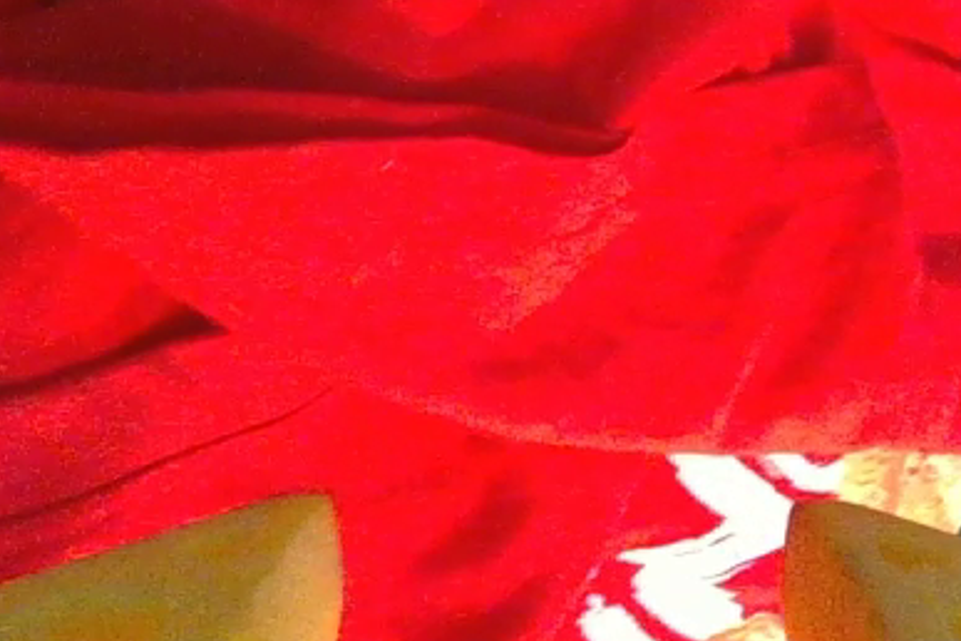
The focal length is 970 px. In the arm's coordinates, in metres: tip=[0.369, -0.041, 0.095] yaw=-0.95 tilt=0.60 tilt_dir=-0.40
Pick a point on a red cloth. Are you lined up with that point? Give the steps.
Red cloth: pixel (527, 110)
Going straight down, the gripper lands at: (343, 352)
Offset right in the picture ≈ 0.029 m
Offset up in the picture ≈ 0.037 m
Picture right, in the arm's axes = (cos(yaw), sin(yaw)) = (cos(-0.95), sin(-0.95)) = (0.582, -0.813)
Picture up, in the arm's axes = (-sin(yaw), cos(yaw)) = (0.813, 0.582)
Move = offset right × picture right + offset up × picture up = 0.029 × (0.582, -0.813) + 0.037 × (0.813, 0.582) = (0.047, -0.002) m
New position = tip + move = (0.369, -0.041) + (0.047, -0.002) = (0.416, -0.043) m
Distance to move = √(0.047² + (-0.002)²) = 0.047 m
Lined up (within 0.02 m)? 0.047 ≥ 0.02, so no
